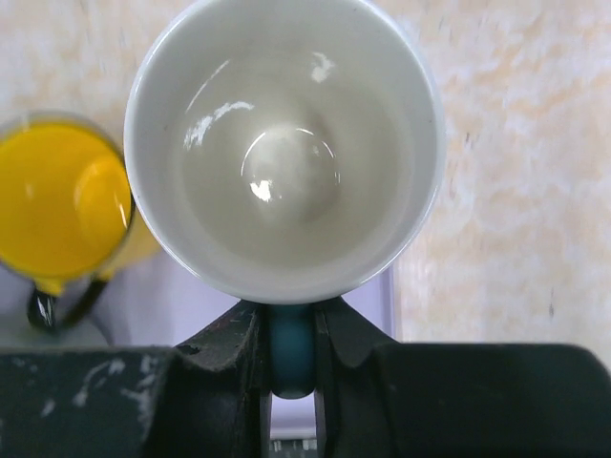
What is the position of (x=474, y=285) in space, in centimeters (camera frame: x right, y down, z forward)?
(12.9, 4.1, 28.5)

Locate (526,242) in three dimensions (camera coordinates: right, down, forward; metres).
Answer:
(0.169, 0.008, 0.284)

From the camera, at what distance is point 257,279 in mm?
106

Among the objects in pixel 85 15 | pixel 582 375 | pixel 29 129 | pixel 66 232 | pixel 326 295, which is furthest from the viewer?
pixel 85 15

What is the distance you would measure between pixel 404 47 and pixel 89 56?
284mm

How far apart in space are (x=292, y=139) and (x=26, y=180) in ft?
0.567

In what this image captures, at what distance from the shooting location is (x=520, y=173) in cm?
28.4

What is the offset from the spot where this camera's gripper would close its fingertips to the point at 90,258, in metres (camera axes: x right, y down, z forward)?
(-0.119, -0.005, 0.062)

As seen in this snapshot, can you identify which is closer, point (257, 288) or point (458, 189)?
point (257, 288)

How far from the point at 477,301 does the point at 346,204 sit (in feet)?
0.659

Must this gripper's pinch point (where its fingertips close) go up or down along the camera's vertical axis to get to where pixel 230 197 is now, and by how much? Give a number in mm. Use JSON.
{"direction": "up", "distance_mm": 33}

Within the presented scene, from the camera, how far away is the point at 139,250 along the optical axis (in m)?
0.238

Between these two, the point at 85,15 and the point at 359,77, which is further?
the point at 85,15

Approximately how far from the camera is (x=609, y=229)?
284 millimetres

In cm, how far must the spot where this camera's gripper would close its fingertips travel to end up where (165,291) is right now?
17.1

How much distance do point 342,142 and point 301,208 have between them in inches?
1.14

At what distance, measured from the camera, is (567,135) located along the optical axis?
0.929 feet

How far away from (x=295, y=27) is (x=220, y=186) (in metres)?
0.056

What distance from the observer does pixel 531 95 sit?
0.283 meters

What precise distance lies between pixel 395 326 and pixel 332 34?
22.9 cm

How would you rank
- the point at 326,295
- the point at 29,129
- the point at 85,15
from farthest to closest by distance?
the point at 85,15, the point at 29,129, the point at 326,295

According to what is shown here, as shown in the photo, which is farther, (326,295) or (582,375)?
(326,295)

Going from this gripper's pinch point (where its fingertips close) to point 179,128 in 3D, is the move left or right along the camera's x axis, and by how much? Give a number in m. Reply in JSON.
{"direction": "left", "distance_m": 0.033}

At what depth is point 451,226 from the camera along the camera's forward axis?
285mm

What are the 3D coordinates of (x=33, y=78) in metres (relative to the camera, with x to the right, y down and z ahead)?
(-0.209, -0.118, 0.284)

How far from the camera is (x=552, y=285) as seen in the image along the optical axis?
0.285 m

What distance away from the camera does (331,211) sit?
14.0 cm
